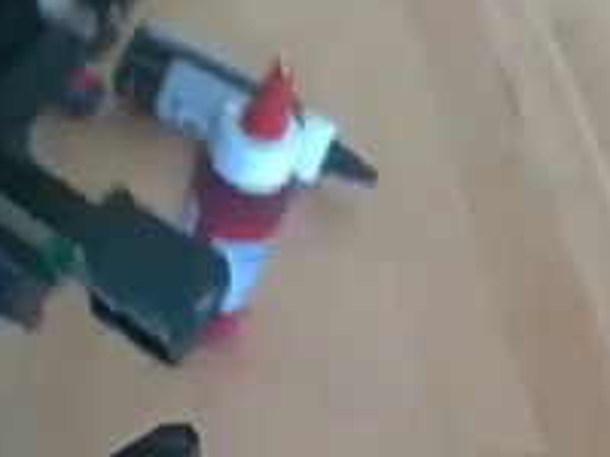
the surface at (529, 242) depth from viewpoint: 0.462 m.
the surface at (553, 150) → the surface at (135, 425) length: 0.279 m.
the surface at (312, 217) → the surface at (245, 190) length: 0.115 m.
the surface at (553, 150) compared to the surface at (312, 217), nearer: The surface at (312, 217).
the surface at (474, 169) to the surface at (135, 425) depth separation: 0.146 m.
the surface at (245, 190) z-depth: 0.316 m.
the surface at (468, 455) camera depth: 0.371 m.
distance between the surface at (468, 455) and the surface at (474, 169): 0.162 m.
